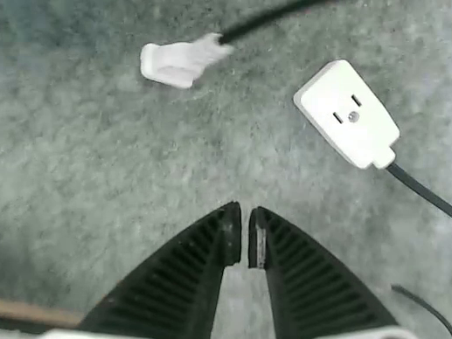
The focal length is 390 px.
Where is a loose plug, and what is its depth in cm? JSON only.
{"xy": [172, 65], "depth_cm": 18.3}
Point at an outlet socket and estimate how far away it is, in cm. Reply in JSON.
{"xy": [348, 114], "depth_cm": 19.1}
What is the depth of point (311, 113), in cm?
18.6
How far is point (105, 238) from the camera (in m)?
0.20
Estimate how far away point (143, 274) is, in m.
0.09
